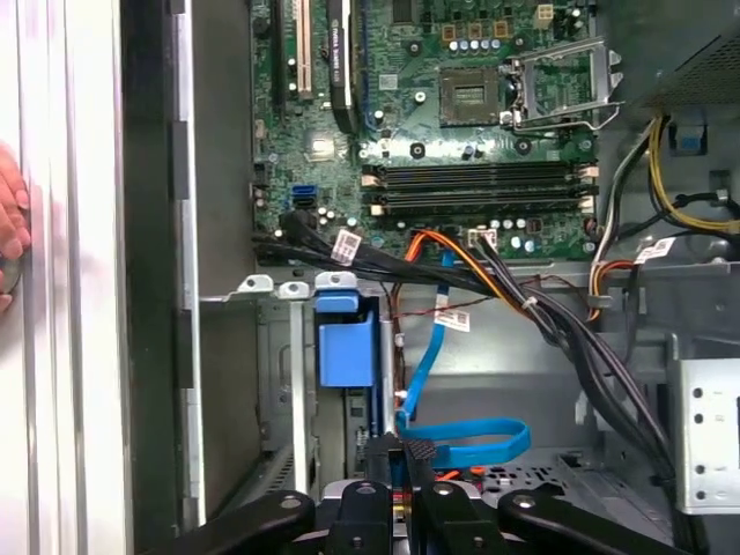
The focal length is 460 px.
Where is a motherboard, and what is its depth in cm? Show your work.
Location: (389, 109)
Edge pixels: (253, 130), (591, 130)
Apparent span = 591 - 253 = 338 px
Physical span ≈ 24.4 cm
Depth = focal length * physical span / apparent span = 460 * 24.4 / 338 = 33.2 cm
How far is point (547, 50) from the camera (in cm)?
31.8
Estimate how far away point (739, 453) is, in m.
0.178
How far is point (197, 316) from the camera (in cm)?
18.7
